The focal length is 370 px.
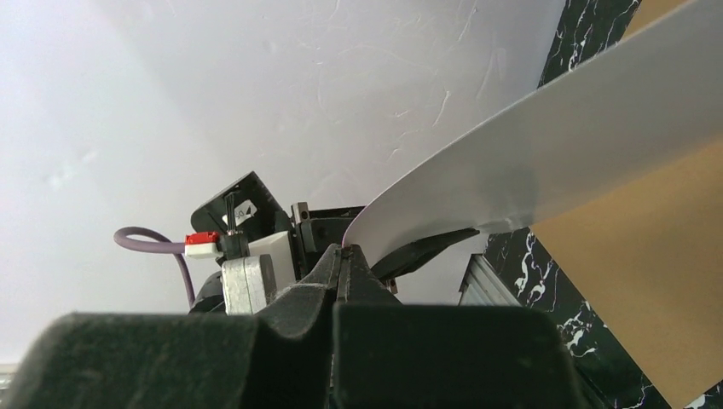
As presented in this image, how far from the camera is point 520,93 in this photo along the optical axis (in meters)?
0.600

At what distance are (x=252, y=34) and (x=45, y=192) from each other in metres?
0.397

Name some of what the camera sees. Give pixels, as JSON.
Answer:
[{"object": "white sheet", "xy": [546, 163]}]

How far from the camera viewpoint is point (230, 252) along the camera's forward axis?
0.228 m

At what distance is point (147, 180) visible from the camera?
1.855ft

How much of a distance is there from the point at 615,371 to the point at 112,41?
744 mm

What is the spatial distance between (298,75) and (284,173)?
152 millimetres

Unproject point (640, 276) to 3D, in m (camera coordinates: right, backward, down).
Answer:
(0.301, -0.395, 0.074)

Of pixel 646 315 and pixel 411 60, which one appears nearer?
pixel 646 315

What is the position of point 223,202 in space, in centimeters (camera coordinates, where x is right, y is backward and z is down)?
(-11.7, -31.2, -0.5)

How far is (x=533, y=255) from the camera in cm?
56.8

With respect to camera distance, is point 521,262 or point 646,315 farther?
point 521,262

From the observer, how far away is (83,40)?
47.6cm

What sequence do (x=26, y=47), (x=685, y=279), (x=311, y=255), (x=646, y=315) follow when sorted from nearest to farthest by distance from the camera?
(x=311, y=255) < (x=685, y=279) < (x=646, y=315) < (x=26, y=47)

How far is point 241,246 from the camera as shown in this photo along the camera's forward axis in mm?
231

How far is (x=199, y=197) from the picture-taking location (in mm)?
591

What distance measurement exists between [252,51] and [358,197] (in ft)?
0.902

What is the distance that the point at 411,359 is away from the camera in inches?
1.21
